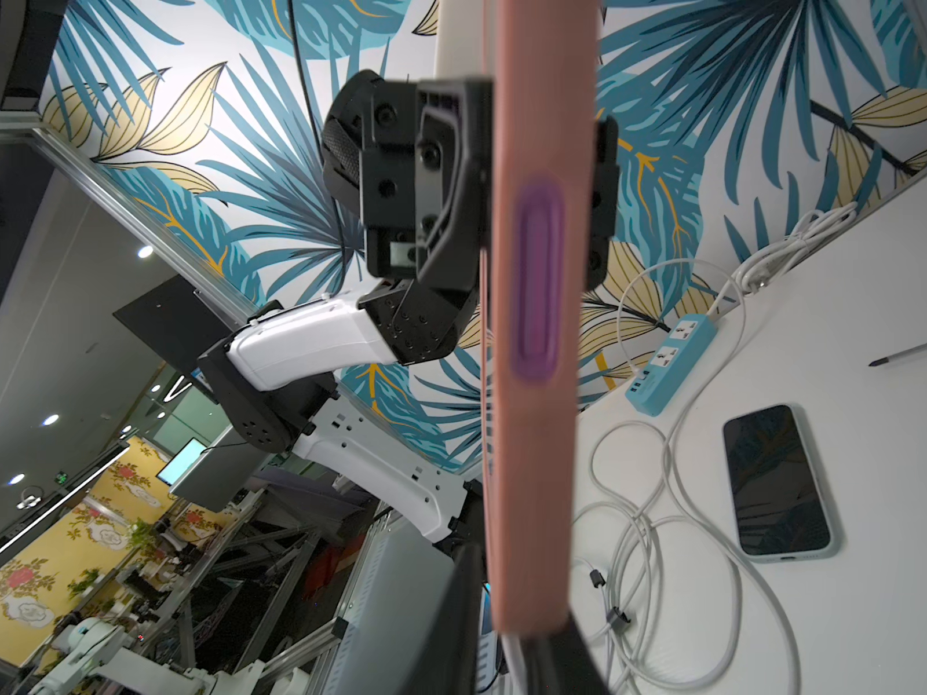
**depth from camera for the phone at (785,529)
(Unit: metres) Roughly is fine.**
0.34 metres

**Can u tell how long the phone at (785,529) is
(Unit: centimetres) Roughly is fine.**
15 centimetres

